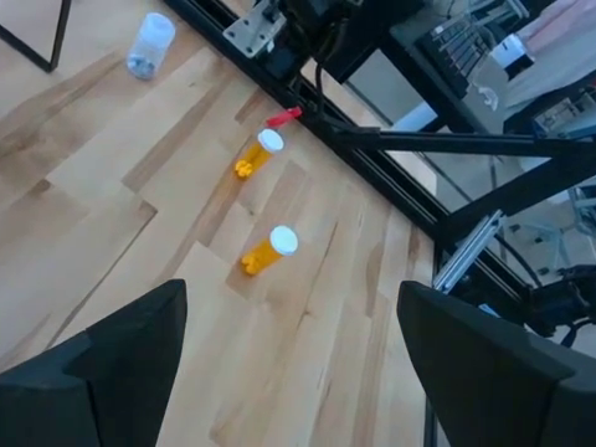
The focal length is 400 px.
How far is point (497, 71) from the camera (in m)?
1.17
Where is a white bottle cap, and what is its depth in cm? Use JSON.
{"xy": [157, 31], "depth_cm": 39.7}
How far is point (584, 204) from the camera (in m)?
2.91
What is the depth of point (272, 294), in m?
0.40
